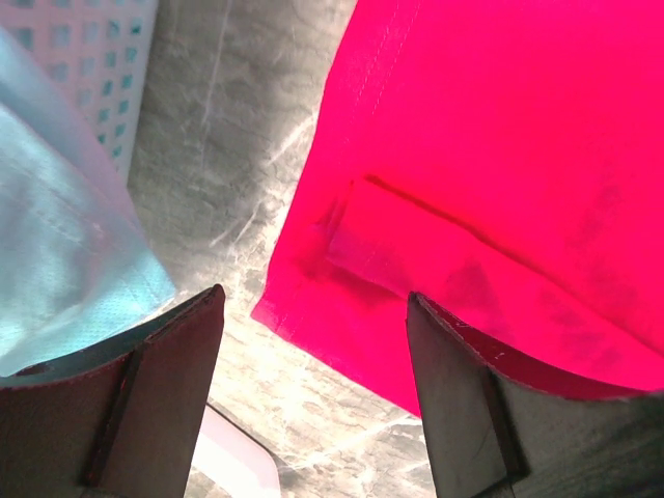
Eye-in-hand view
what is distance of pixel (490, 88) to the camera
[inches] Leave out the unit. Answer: 5.3
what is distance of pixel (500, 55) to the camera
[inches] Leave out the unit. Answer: 5.2
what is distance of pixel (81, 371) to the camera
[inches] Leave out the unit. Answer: 2.8
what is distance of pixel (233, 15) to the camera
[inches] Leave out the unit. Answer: 6.1
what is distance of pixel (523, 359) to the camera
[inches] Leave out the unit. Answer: 3.4
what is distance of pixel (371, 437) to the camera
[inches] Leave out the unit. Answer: 8.7
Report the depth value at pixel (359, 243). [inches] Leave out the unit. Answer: 6.6
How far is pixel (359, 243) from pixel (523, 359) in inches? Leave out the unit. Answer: 3.6
